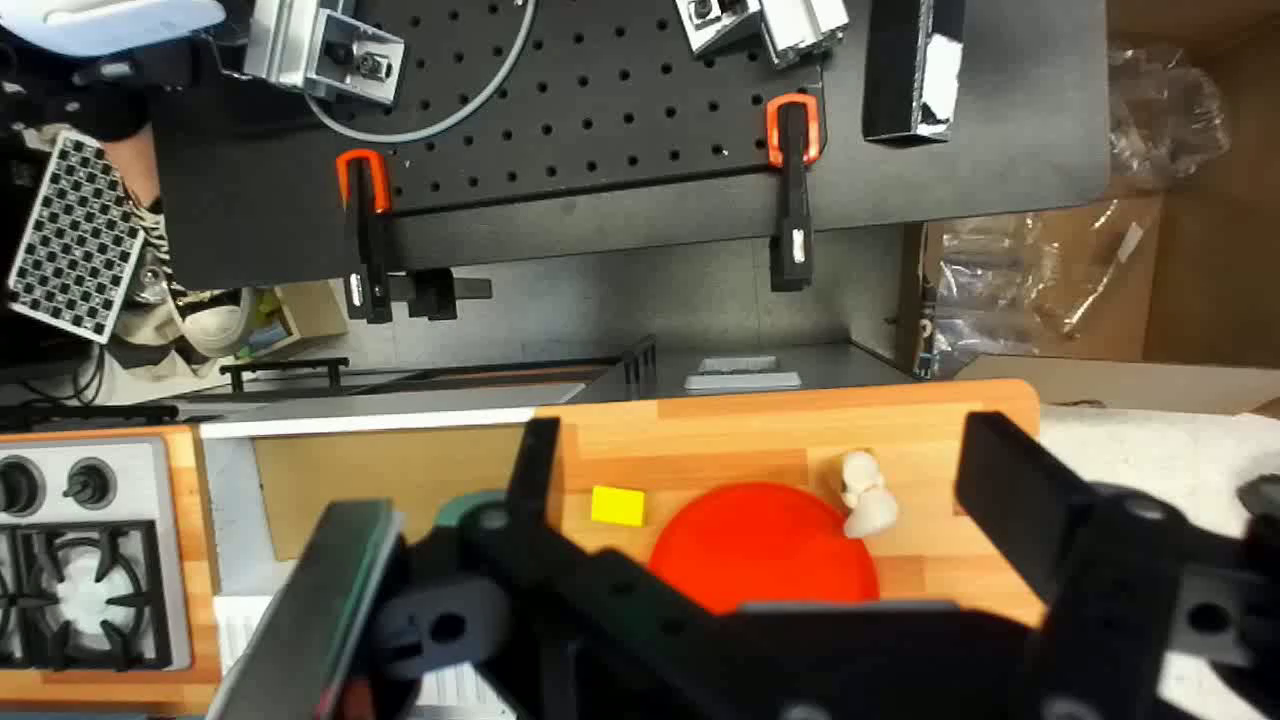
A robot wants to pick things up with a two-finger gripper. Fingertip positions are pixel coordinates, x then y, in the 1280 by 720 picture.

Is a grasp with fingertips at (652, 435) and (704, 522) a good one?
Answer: No

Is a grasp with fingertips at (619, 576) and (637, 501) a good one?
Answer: No

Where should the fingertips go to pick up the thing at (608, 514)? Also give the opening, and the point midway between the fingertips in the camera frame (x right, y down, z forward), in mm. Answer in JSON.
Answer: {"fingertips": [[611, 535], [629, 459]], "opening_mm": 66, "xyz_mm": [-16, 114, 609]}

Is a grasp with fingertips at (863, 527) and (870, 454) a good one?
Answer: No

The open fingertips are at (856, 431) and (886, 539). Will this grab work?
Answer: Yes

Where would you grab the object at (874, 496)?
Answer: [[828, 491], [905, 490]]

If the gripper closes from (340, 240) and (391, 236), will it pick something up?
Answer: Yes

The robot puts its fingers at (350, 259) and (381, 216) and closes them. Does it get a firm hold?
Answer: No

